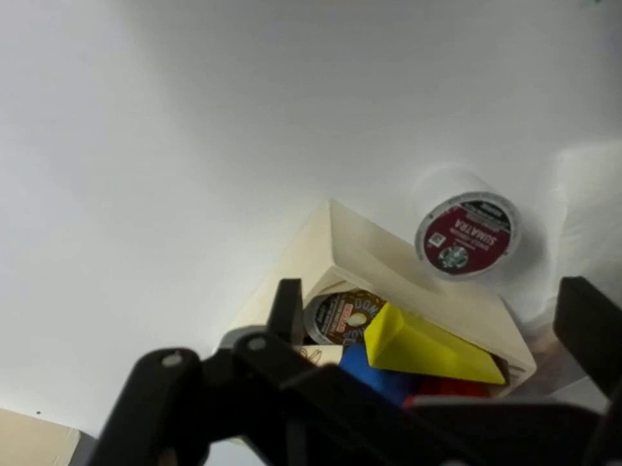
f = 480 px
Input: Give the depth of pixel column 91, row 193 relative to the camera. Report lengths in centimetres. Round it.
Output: Around 25 centimetres.
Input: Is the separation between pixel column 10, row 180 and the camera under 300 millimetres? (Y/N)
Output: Y.
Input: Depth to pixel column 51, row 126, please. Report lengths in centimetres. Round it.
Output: Around 23 centimetres.
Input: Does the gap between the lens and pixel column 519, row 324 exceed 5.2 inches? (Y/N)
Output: Y.
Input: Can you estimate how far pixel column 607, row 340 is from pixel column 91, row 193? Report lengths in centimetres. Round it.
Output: Around 24 centimetres.
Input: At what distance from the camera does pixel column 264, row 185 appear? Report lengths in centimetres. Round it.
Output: Around 25 centimetres.
